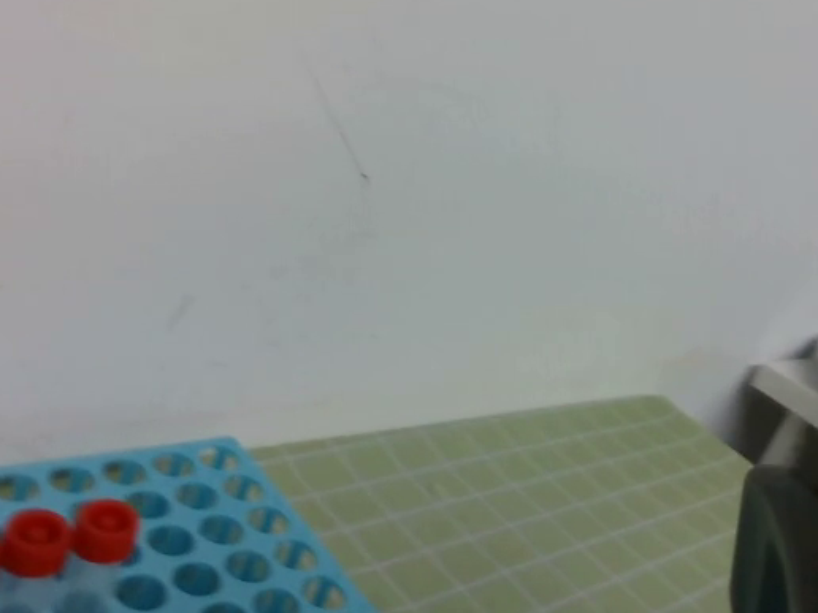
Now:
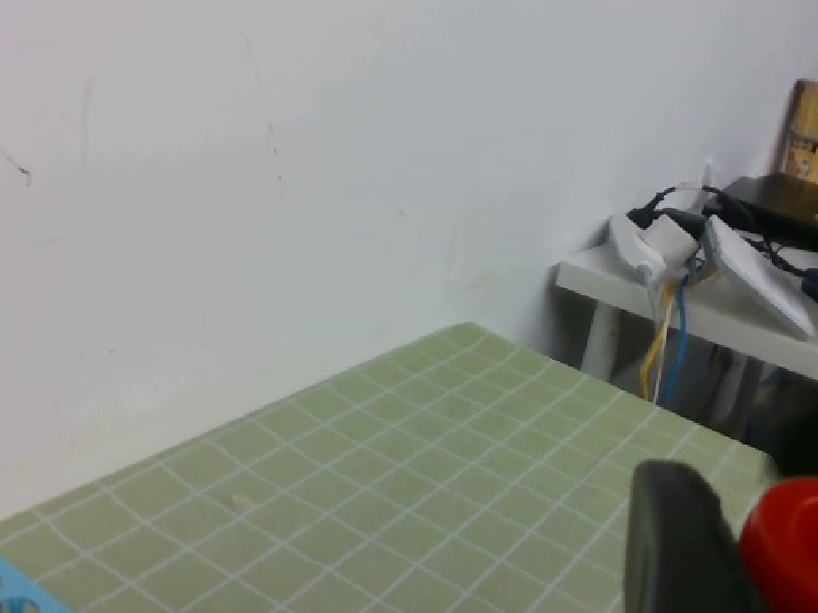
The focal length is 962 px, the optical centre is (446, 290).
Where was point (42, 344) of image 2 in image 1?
[325, 312]
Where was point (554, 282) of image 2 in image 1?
[749, 382]
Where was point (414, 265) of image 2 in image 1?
[628, 329]
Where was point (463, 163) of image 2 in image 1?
[698, 249]
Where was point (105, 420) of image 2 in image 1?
[349, 389]
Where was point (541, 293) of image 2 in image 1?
[734, 389]
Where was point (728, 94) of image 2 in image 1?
out of view
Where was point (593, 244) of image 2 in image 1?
[797, 356]
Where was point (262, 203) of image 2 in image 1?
[521, 241]
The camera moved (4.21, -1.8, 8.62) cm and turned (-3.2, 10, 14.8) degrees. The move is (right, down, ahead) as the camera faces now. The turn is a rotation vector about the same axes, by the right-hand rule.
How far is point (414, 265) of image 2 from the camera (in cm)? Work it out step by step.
Same point in image 1: (628, 329)
Lens distortion: small
With the camera's turn undone = (628, 329) rotated by (3.2, -10, -14.8) degrees = (457, 250)
Shift in x = 457 − 414 = 43 px
Pixels from centre = 457 − 446 = 11 px
Depth = (focal length × move right − pixels from centre × move ahead) / shift = (962 × 4.21 − 11 × 8.62) / 43 = (4050.02 − 94.82) / 43 = 3955.2 / 43 = 92.0 cm
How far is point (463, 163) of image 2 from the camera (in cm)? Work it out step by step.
Same point in image 1: (698, 249)
Lens distortion: small
With the camera's turn undone = (698, 249) rotated by (3.2, -10, -14.8) degrees = (502, 157)
Shift in x = 502 − 463 = 39 px
Pixels from centre = 502 − 446 = 56 px
Depth = (focal length × move right − pixels from centre × move ahead) / shift = (962 × 4.21 − 56 × 8.62) / 39 = (4050.02 − 482.72) / 39 = 3567.3 / 39 = 91.5 cm
